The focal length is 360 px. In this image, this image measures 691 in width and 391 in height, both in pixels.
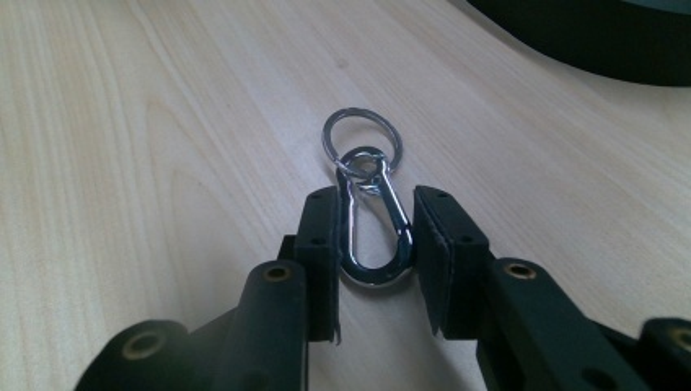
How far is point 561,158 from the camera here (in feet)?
0.420

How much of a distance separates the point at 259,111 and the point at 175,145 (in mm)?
35

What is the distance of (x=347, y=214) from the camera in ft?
0.345

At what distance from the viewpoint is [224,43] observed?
167mm

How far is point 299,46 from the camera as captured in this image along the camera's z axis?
16.4 centimetres

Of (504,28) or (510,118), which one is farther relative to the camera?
(504,28)

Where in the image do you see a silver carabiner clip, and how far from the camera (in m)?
(357, 232), 0.105 m

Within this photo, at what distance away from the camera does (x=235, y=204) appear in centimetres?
12.2

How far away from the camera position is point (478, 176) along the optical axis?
0.125 metres

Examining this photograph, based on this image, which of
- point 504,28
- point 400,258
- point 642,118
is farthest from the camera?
point 504,28

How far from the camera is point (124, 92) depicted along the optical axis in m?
0.152

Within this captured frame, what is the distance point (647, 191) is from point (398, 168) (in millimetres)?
85

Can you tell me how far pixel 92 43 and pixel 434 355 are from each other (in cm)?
20.1

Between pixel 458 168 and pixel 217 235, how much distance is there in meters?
0.087

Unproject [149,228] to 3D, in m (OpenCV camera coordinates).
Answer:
(-0.066, 0.011, 0.119)

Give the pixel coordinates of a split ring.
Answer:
[390, 134]

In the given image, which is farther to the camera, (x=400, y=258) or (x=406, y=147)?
(x=406, y=147)

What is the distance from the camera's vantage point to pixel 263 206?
12.2 centimetres

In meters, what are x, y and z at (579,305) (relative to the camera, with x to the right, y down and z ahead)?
(0.068, 0.032, 0.102)
